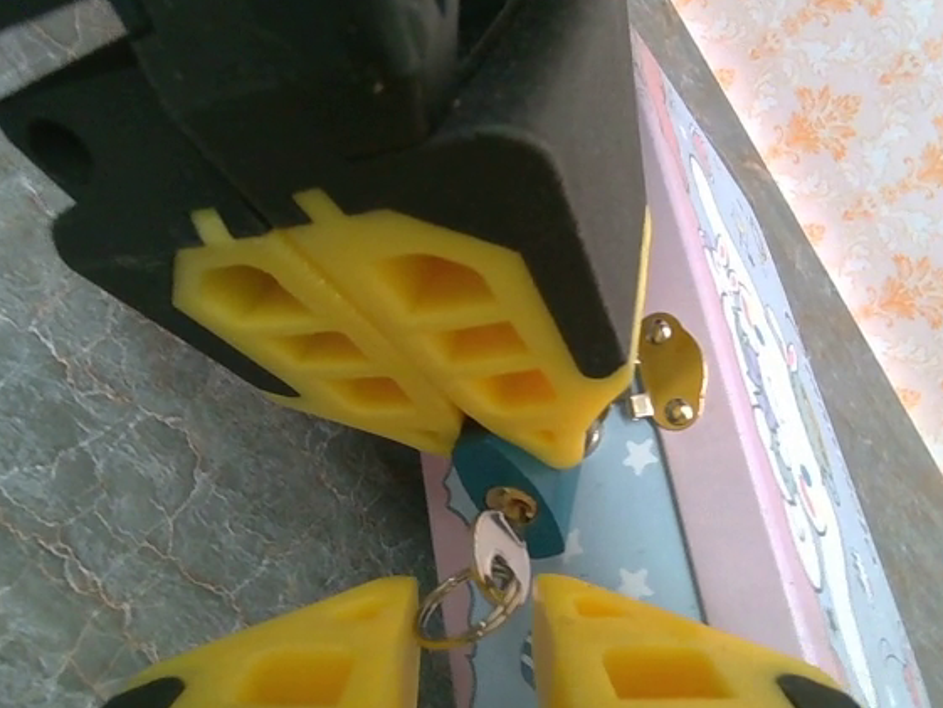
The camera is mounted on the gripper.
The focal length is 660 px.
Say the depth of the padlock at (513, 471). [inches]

Maybe 3.8 inches.

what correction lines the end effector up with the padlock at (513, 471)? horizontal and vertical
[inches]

It needs 0.2 inches to the right and 0.6 inches up.

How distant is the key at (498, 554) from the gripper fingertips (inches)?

0.3 inches in a straight line.

